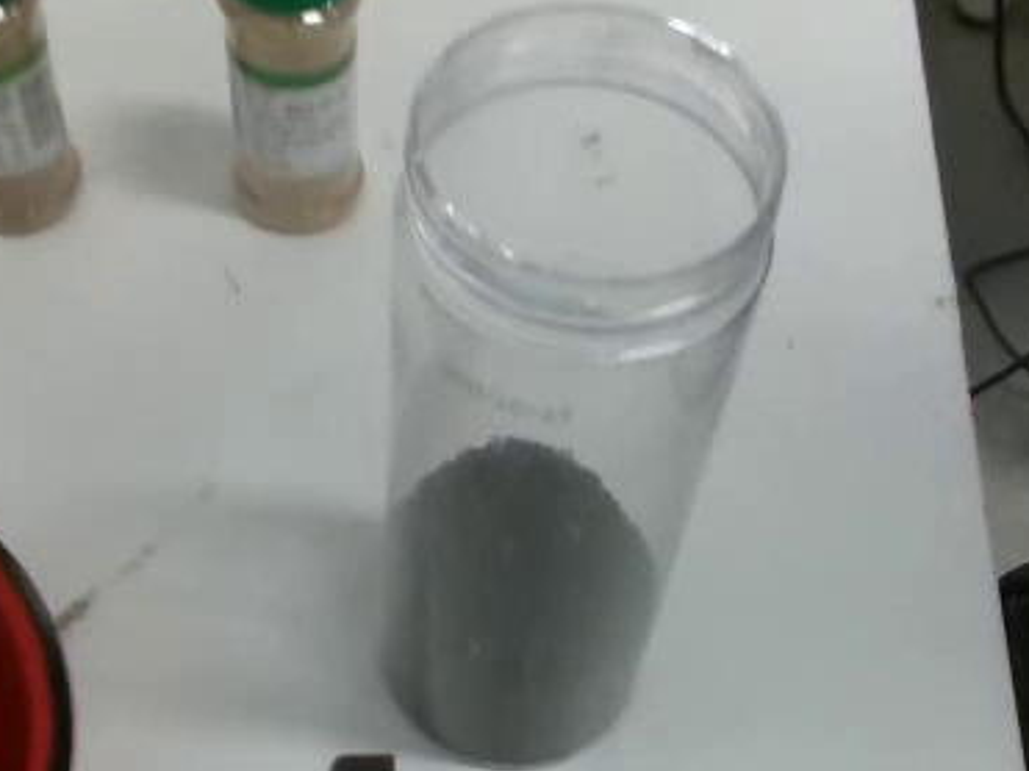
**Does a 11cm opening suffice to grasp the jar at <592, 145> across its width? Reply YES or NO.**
YES.

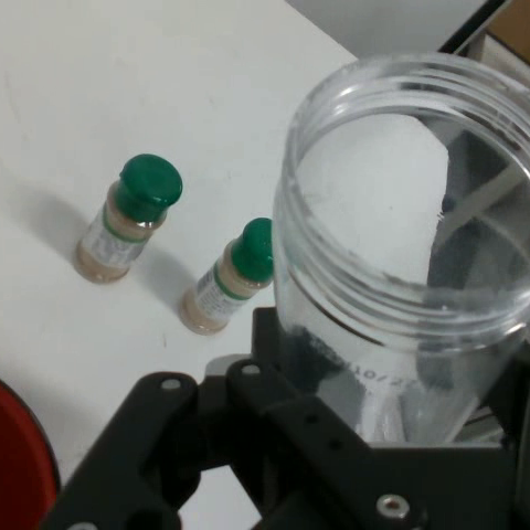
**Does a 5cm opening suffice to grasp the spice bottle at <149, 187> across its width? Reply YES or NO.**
YES.

